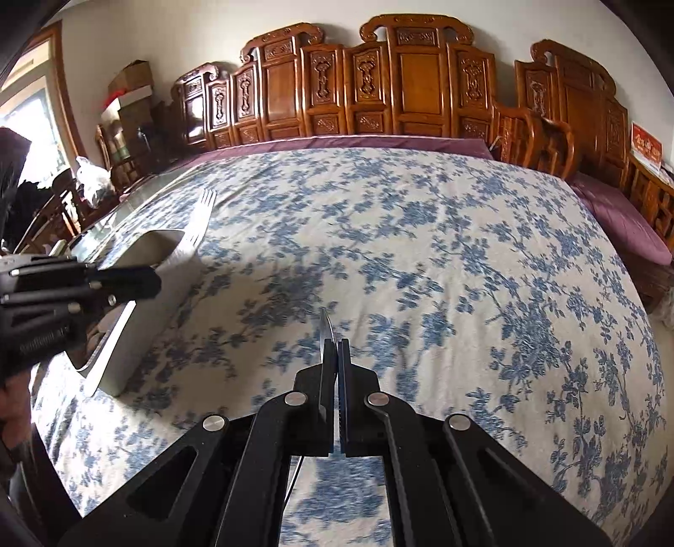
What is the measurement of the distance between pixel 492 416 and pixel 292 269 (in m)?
0.233

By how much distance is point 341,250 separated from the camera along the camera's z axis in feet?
0.943

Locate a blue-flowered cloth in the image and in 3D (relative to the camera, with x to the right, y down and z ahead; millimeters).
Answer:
(421, 253), at (93, -33, 268)

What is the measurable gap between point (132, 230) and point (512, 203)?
2.480 ft

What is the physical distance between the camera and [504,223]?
29.1cm

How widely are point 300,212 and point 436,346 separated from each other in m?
0.265

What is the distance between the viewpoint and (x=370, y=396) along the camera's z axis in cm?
8.0

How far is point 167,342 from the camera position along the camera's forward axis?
0.225 m

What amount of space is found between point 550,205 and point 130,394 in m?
0.643

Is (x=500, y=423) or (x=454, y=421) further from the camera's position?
(x=500, y=423)

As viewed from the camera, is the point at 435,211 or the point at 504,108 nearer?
the point at 435,211

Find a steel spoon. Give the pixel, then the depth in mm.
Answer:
(327, 328), 213 mm

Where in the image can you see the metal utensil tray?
(139,303)

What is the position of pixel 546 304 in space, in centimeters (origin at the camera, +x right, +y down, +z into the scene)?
(21.1, 2.0, 19.5)

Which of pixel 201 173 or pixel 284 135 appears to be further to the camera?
pixel 284 135

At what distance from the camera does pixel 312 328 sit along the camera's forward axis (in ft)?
0.717

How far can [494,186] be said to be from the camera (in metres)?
0.368

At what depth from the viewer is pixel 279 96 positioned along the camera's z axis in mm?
1092

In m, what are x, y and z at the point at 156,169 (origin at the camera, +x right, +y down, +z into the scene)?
(-1.247, -0.801, 1.364)

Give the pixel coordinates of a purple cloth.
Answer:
(624,219)

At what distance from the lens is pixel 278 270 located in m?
0.278
